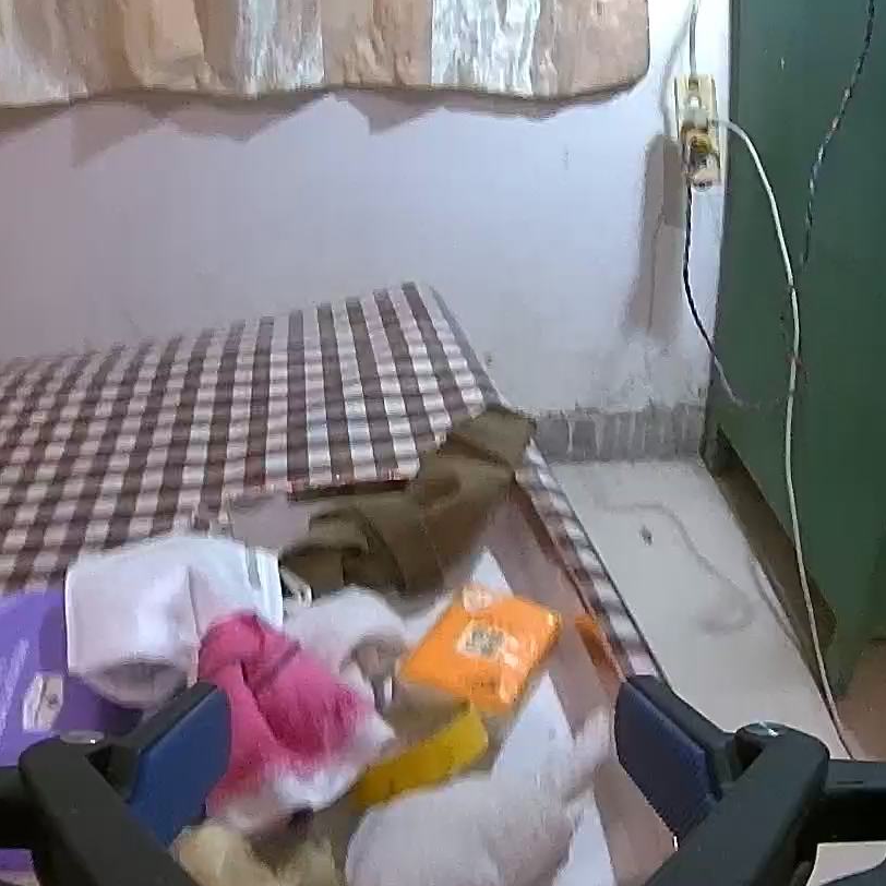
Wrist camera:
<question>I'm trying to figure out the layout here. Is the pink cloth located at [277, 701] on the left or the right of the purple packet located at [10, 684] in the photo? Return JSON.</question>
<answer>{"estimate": "right"}</answer>
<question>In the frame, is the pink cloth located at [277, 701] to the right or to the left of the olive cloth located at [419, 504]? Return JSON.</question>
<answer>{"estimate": "left"}</answer>
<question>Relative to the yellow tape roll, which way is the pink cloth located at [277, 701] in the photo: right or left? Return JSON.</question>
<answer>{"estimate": "left"}</answer>
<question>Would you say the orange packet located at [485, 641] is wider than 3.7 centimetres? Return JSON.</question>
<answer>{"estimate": true}</answer>
